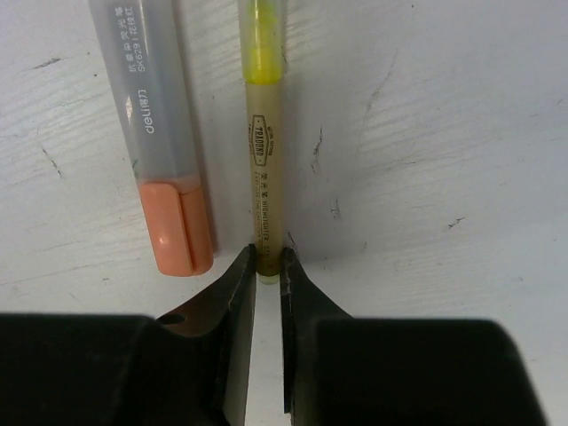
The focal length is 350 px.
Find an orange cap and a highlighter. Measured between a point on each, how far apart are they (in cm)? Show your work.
Orange cap: at (176, 216), depth ≈ 12.7 cm
Highlighter: at (135, 28), depth ≈ 10.2 cm
Gap across the image ≈ 5.6 cm
Depth gap = 12.7 - 10.2 = 2.5 cm
Total distance = √(gap across the image² + depth gap²) = √(5.6² + 2.5²) = 6.1 cm
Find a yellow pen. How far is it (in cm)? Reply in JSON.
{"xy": [259, 15], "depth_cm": 9.8}
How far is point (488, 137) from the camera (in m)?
0.115
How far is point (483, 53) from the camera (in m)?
0.103
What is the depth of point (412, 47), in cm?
10.4
